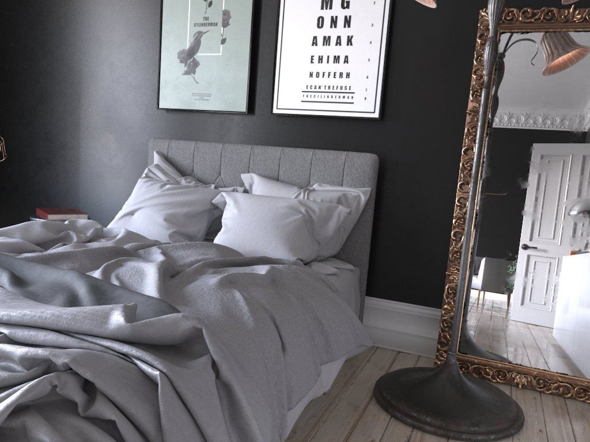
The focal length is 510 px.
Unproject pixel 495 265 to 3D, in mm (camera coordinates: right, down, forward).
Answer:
(1196, 205, 3042)

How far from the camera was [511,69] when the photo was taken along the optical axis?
2.99 m

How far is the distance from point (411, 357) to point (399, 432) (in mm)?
1005

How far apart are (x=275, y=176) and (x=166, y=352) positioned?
219cm

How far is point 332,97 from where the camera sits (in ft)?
11.2

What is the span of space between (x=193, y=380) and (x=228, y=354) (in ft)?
0.78

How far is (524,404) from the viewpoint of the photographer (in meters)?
2.79

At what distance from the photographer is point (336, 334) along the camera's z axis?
237 centimetres

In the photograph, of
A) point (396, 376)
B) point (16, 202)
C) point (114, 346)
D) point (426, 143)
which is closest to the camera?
point (114, 346)

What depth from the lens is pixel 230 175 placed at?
363cm

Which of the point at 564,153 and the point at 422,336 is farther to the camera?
the point at 422,336

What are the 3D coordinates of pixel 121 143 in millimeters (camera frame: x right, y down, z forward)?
(-1422, -723, 4183)

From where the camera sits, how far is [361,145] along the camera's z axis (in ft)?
11.3

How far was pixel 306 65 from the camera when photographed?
3465 millimetres

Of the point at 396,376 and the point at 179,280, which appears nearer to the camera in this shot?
the point at 179,280

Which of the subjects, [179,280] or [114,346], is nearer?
[114,346]

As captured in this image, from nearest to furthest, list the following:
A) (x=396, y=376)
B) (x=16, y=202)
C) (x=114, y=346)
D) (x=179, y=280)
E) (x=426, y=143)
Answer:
(x=114, y=346) → (x=179, y=280) → (x=396, y=376) → (x=426, y=143) → (x=16, y=202)

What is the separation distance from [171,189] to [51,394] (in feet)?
7.35

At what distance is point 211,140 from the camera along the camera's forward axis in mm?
3860

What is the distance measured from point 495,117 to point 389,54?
0.79 m

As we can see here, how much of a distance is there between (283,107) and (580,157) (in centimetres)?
187

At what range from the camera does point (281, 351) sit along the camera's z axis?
1.92 metres

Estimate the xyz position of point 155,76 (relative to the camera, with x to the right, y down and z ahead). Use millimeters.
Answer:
(-1087, -1207, 3991)
